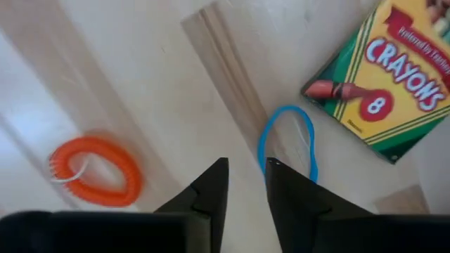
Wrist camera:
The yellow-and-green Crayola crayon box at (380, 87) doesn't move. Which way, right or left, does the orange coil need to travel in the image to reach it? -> right
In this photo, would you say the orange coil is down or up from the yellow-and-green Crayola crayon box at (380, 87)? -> down
